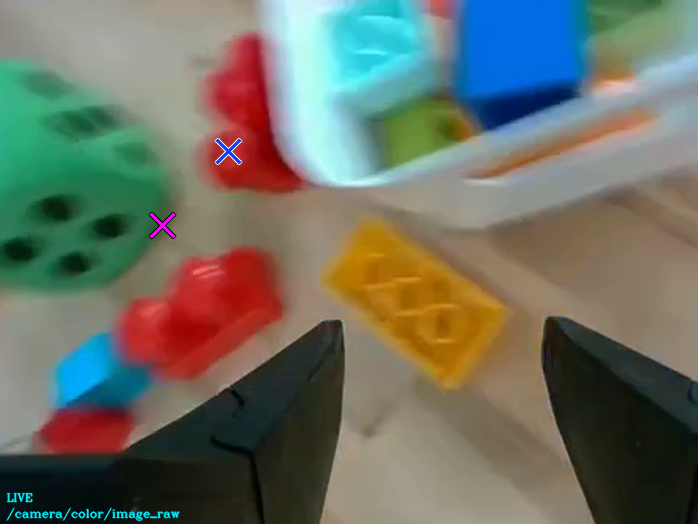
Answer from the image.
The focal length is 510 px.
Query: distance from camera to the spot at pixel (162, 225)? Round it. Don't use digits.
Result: twenty-seven centimetres
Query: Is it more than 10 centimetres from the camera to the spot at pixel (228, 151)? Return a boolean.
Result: true
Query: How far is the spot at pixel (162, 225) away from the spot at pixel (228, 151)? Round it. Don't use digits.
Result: seven centimetres
